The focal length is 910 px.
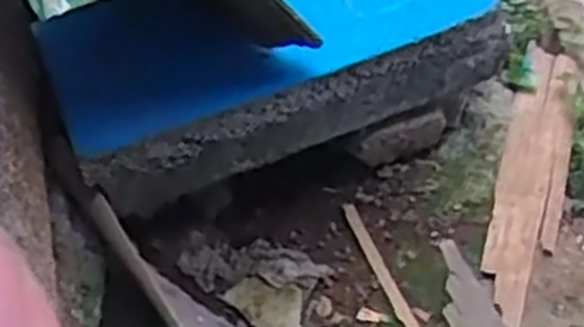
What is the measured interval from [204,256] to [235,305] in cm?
5.8

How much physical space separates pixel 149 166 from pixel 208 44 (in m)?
0.137

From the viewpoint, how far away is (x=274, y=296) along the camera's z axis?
0.797 metres

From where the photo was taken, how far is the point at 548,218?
82.8 cm

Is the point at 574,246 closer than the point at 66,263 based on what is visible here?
No

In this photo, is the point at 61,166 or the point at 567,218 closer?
the point at 61,166

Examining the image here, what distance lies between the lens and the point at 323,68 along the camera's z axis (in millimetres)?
754

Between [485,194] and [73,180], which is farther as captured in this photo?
[485,194]

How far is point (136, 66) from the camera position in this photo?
0.819 meters

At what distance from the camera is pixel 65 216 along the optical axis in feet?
2.523

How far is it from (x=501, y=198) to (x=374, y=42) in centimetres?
19.1

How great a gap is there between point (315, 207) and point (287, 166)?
0.153 ft

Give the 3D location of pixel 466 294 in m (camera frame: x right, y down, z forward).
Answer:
(0.146, 0.109, 0.767)

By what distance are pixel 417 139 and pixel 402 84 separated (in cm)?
7.8

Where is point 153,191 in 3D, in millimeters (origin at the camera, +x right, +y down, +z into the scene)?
(-119, 24, 781)

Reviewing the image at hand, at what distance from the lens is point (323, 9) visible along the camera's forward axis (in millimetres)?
780

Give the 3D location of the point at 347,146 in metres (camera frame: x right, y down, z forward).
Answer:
(0.052, -0.016, 0.850)

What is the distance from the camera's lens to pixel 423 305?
0.793m

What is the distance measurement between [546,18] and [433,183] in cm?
24.2

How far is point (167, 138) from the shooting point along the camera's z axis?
29.13 inches

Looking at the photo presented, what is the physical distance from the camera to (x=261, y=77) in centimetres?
75.7
